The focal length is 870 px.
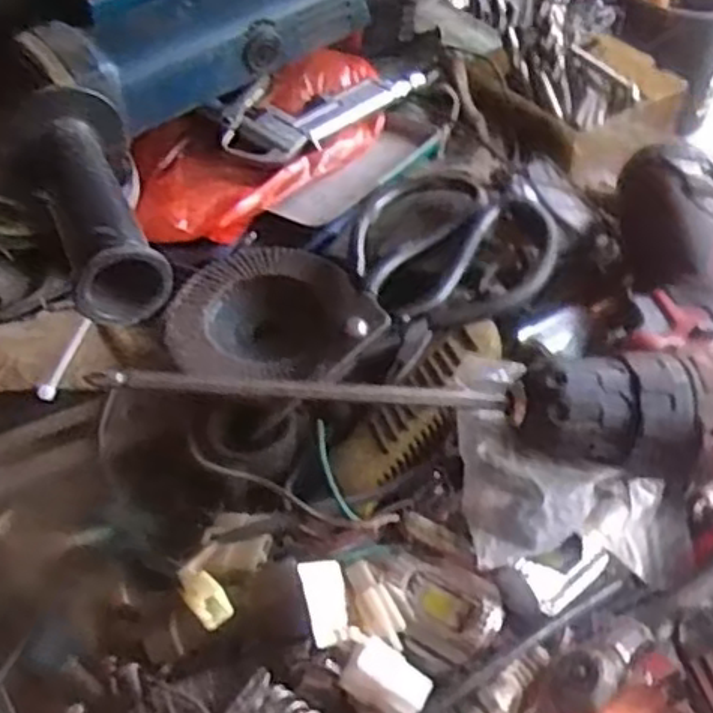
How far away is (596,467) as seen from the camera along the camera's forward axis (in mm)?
372

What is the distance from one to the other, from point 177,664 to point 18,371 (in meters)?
0.172

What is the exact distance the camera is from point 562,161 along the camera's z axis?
1.804 feet

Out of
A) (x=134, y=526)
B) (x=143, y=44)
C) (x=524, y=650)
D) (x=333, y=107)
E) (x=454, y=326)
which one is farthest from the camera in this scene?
(x=333, y=107)

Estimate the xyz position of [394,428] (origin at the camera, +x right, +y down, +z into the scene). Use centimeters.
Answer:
(1.6, 3.2, 39.3)

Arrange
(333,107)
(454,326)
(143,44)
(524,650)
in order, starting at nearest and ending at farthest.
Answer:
(524,650)
(454,326)
(143,44)
(333,107)

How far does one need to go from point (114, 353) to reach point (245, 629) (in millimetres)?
166

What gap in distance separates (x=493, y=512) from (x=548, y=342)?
0.103m

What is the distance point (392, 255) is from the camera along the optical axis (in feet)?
1.414

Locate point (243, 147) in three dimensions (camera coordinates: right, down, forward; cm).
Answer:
(-6.9, -12.7, 52.2)

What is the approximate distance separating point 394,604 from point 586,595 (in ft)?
0.261

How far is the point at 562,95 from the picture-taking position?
0.569 m

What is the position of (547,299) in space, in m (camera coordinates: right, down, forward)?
(0.100, -0.030, 0.464)

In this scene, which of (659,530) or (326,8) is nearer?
(659,530)

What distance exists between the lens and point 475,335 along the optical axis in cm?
42.6

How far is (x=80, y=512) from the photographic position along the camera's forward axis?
384 mm

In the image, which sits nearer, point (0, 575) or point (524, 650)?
point (524, 650)

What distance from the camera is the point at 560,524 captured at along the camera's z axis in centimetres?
35.4

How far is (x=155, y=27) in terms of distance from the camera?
0.481m

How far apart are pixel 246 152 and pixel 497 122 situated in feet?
0.558

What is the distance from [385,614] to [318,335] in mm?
136

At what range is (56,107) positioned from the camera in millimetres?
446

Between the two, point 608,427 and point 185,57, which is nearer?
point 608,427
